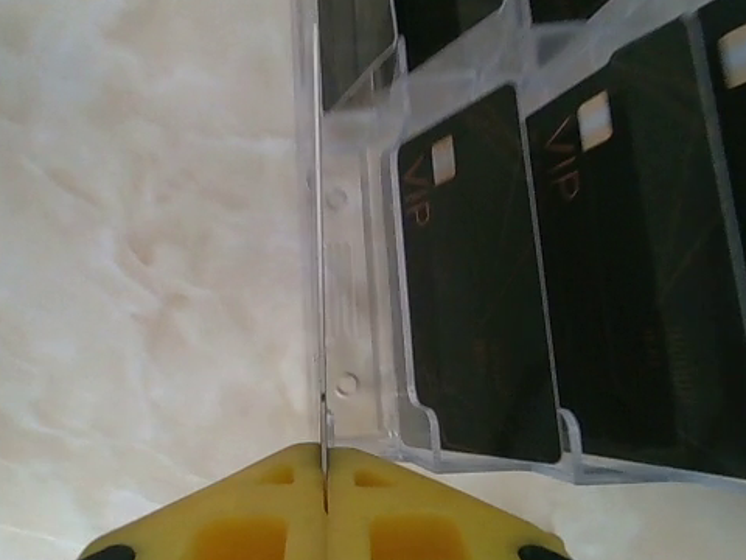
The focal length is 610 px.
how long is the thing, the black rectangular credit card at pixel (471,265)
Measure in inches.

The actual length of the black rectangular credit card at pixel (471,265) is close to 3.3in.

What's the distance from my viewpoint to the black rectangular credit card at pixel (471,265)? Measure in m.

The camera is separated from the black rectangular credit card at pixel (471,265) by 0.151m.

